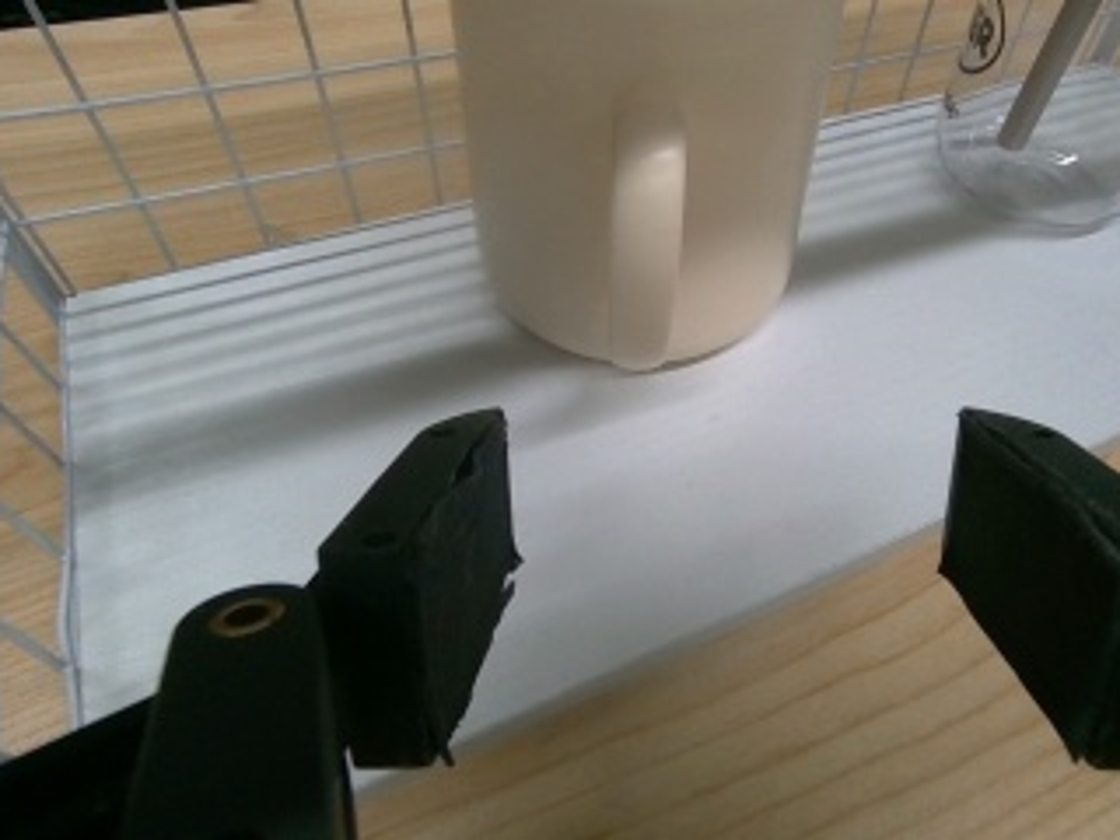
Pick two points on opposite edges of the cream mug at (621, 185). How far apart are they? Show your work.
Physical size ≈ 7.5 cm
Edges: (474, 185), (806, 185)
Size in the image = 806 - 474 = 332 px
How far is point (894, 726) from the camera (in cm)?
15.8
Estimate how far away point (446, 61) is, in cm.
31.5
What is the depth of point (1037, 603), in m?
0.082
